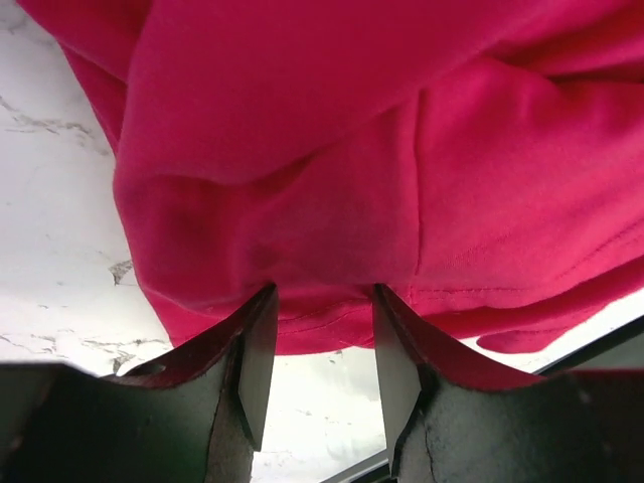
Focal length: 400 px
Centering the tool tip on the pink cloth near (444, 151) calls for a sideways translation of 27 mm right.
